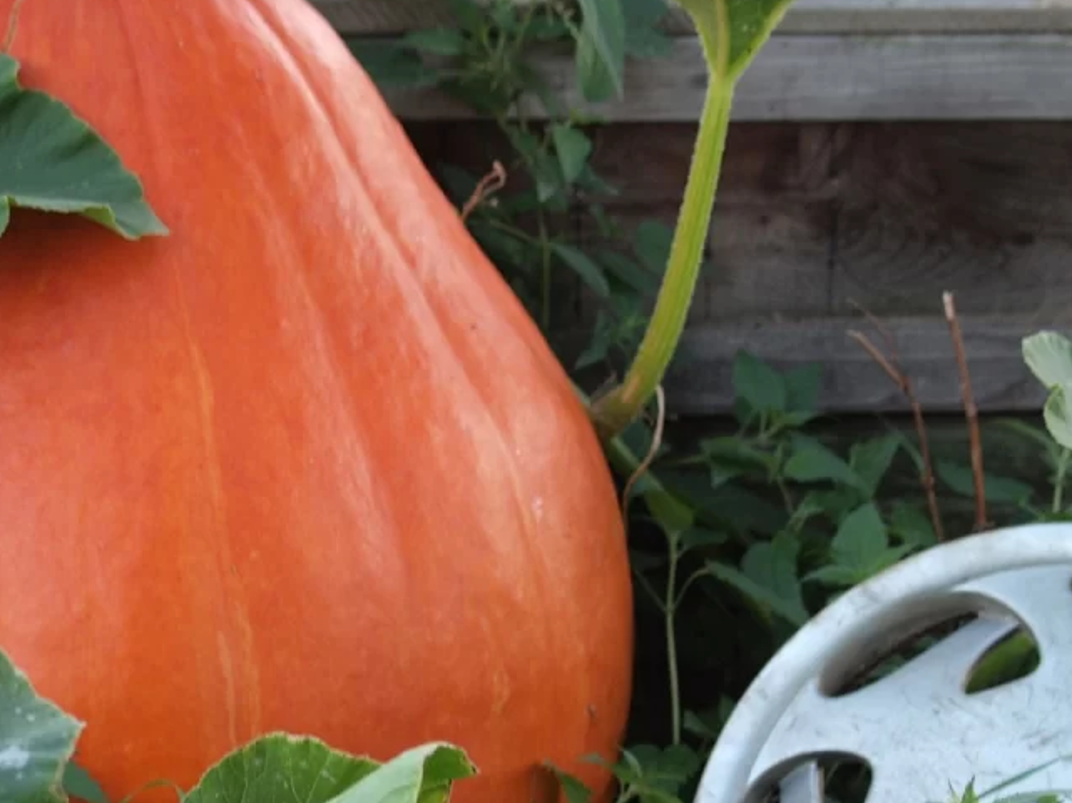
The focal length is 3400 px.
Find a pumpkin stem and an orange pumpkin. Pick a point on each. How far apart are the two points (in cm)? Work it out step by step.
Pumpkin stem: pixel (678, 266), depth: about 209.3 cm
Orange pumpkin: pixel (218, 414), depth: about 192.8 cm
Offset across the image: about 29.6 cm
Depth offset = 209.3 - 192.8 = 16.5 cm
Total distance = sqrt(offset across the image^2 + depth offset^2) = sqrt(29.6^2 + 16.5^2) = 33.9 cm
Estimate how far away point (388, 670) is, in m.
1.94
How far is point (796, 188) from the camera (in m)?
2.38
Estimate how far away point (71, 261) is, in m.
1.95
